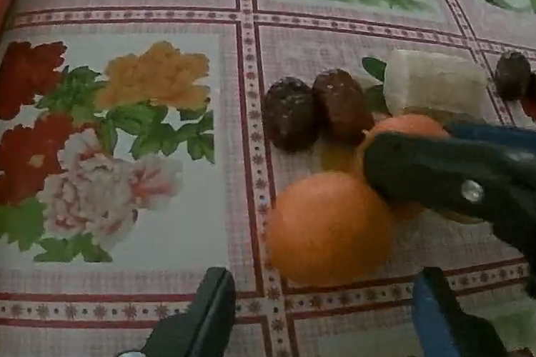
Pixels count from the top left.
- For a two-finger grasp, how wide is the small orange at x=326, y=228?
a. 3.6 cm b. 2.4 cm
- a
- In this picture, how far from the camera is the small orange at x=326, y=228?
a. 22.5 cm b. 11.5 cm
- b
